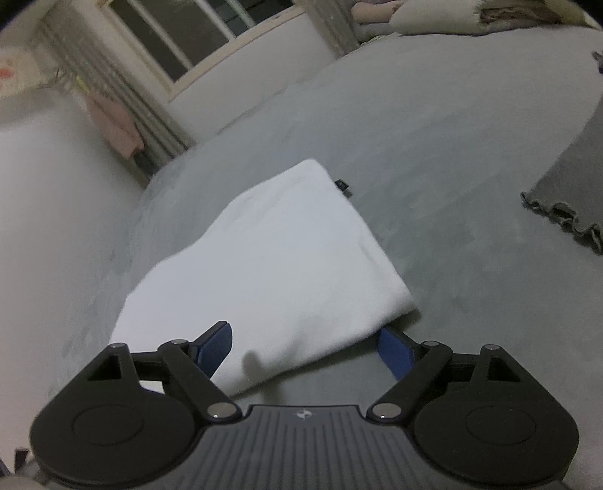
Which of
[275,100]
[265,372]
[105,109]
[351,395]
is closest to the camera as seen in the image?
[351,395]

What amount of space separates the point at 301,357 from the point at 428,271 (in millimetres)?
97

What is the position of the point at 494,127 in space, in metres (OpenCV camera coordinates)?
(0.196, -0.136, 0.214)

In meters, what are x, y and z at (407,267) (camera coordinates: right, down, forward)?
(0.069, 0.005, 0.177)

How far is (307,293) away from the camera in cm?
19.2

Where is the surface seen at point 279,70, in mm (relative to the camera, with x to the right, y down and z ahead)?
(-205, -1600, 1963)

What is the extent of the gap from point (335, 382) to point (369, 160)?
0.237 metres

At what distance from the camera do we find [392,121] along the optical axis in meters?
0.332

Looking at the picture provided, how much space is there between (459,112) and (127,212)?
2279 millimetres

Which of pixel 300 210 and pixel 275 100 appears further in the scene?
pixel 275 100

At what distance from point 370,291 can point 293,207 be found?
145mm

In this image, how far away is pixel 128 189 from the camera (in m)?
2.011

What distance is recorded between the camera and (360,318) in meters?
0.158

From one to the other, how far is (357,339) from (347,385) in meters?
0.028

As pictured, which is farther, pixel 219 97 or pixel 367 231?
pixel 219 97

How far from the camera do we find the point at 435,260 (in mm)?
168

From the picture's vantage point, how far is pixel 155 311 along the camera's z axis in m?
0.314

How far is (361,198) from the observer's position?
10.02 inches

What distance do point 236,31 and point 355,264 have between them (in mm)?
2631

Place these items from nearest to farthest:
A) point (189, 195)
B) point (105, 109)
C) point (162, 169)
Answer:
1. point (189, 195)
2. point (162, 169)
3. point (105, 109)

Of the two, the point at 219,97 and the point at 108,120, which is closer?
the point at 108,120

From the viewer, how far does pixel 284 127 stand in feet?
1.941

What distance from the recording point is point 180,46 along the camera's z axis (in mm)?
1769
